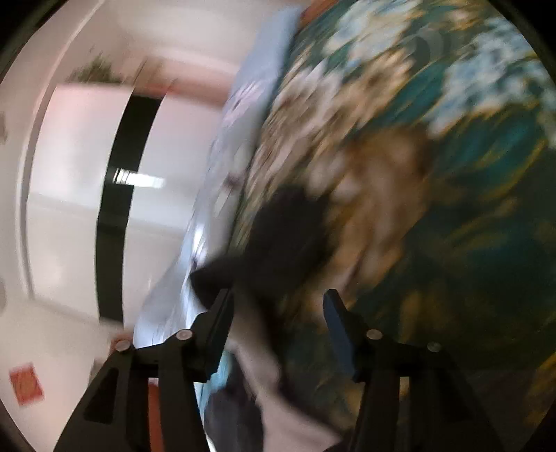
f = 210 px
Between the surface at [176, 375] and the surface at [123, 153], the distance is 1.707 m.
Between the surface at [428, 300] and the surface at [104, 265], the distance is 1.967 m.
Between the surface at [334, 100] and the surface at [333, 372], the distance is 0.274 m.
Of the surface at [333, 372] and the surface at [152, 364], the shallower in depth is the surface at [152, 364].
The depth of the surface at [104, 265] is 1.325 m.
Relative to the camera, the surface at [428, 300] sits at a depth of 0.089 m.
Comparing the surface at [176, 375] with the surface at [334, 100], the object at greater depth is the surface at [334, 100].
